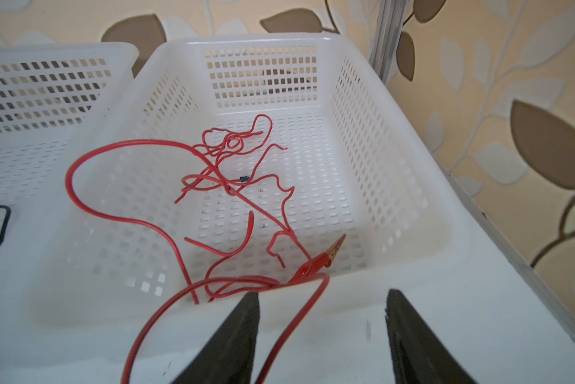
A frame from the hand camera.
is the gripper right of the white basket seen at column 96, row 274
yes
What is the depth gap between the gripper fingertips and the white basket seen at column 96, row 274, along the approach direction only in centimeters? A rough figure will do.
around 4 cm
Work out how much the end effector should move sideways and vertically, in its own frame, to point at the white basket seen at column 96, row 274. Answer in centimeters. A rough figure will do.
left by 14 cm and down by 3 cm
